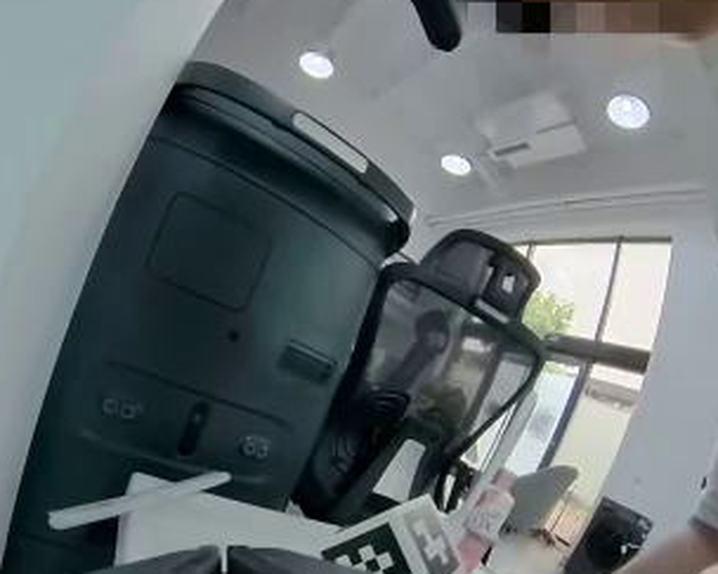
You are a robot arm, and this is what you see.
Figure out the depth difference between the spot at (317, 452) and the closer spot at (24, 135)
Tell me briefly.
It's 70 cm farther away.
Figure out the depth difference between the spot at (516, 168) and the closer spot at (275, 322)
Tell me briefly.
It's 565 cm farther away.
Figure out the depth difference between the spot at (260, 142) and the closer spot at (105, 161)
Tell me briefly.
It's 25 cm farther away.
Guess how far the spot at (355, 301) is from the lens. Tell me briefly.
It's about 63 cm away.
